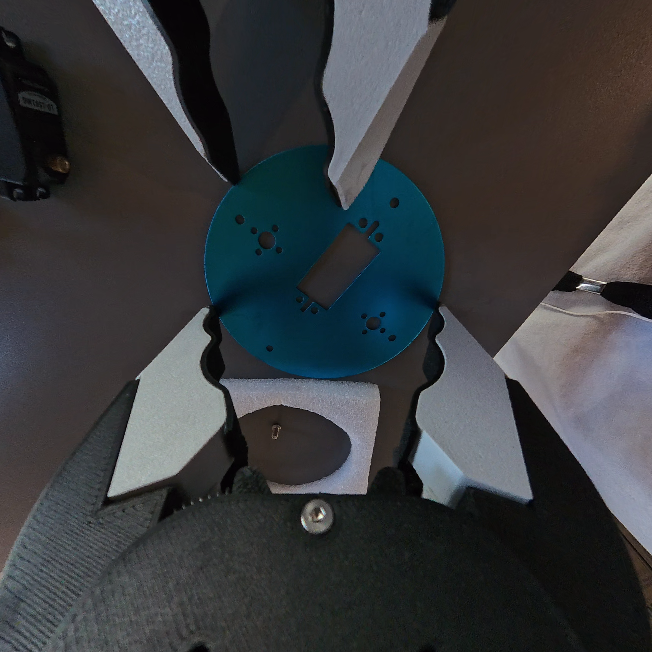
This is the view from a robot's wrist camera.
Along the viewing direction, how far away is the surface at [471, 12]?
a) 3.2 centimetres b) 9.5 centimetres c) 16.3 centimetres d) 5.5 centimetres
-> b) 9.5 centimetres
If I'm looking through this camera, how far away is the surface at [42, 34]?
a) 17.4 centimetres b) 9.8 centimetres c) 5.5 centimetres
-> b) 9.8 centimetres
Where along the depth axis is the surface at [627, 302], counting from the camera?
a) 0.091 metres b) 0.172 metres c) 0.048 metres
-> b) 0.172 metres
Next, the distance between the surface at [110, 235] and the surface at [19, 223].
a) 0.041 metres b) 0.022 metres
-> a) 0.041 metres
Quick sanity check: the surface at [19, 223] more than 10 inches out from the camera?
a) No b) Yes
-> a) No
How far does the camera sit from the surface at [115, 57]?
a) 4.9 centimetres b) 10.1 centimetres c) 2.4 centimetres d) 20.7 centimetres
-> b) 10.1 centimetres
